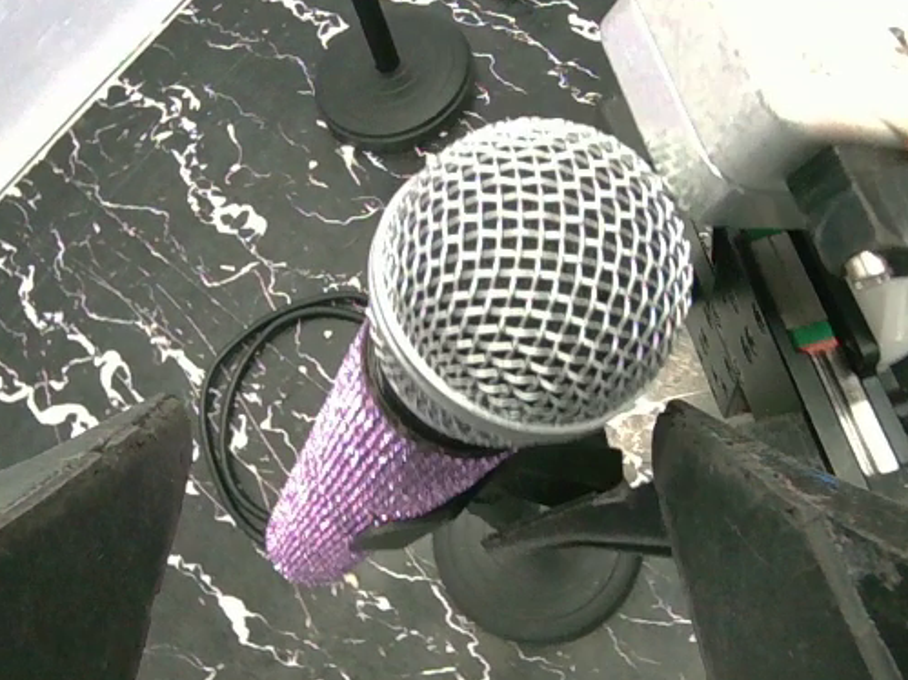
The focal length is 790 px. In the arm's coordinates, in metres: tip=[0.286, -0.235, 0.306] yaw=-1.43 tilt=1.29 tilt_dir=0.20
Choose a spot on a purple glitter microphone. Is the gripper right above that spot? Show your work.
Purple glitter microphone: pixel (528, 275)
Going straight down, the gripper lands at: (419, 408)
Offset right in the picture ≈ 0.025 m
Offset up in the picture ≈ 0.004 m
Picture right, in the arm's axes = (cos(yaw), sin(yaw)) = (cos(-1.43), sin(-1.43)) = (0.140, -0.990)
Picture up, in the arm's axes = (-sin(yaw), cos(yaw)) = (0.990, 0.140)
Move = offset right × picture right + offset up × picture up = 0.025 × (0.140, -0.990) + 0.004 × (0.990, 0.140) = (0.007, -0.024) m
New position = tip + move = (0.286, -0.235) + (0.007, -0.024) = (0.293, -0.259) m
Length of the move = √(0.007² + (-0.024)²) = 0.025 m
Lined up (within 0.02 m)? 0.025 ≥ 0.02, so no
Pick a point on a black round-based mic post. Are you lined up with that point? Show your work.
Black round-based mic post: pixel (395, 70)
Going straight down, the gripper lands at: (419, 408)
Offset right in the picture ≈ -0.076 m
Offset up in the picture ≈ 0.318 m
Picture right, in the arm's axes = (cos(yaw), sin(yaw)) = (cos(-1.43), sin(-1.43)) = (0.140, -0.990)
Picture up, in the arm's axes = (-sin(yaw), cos(yaw)) = (0.990, 0.140)
Move = offset right × picture right + offset up × picture up = -0.076 × (0.140, -0.990) + 0.318 × (0.990, 0.140) = (0.304, 0.120) m
New position = tip + move = (0.286, -0.235) + (0.304, 0.120) = (0.590, -0.115) m
Length of the move = √(0.304² + 0.120²) = 0.327 m
Lined up (within 0.02 m)? 0.327 ≥ 0.02, so no
